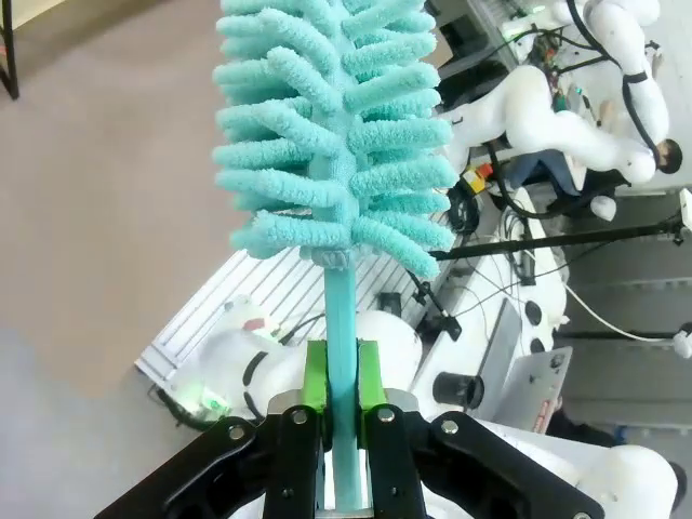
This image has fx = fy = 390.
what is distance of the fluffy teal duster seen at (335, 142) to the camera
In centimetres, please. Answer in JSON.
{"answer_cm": 10.1}
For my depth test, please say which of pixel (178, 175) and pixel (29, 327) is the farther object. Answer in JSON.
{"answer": "pixel (178, 175)"}
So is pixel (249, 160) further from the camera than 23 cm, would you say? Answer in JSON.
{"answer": false}
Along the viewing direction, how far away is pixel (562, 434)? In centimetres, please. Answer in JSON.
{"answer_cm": 144.3}
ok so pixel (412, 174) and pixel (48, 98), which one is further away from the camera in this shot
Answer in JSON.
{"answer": "pixel (48, 98)"}
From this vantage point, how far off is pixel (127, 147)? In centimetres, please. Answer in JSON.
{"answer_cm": 47.9}
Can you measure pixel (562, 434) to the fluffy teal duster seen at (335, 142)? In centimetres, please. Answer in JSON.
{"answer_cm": 181.8}
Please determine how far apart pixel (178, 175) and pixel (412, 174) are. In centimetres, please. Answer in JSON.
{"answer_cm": 51.3}
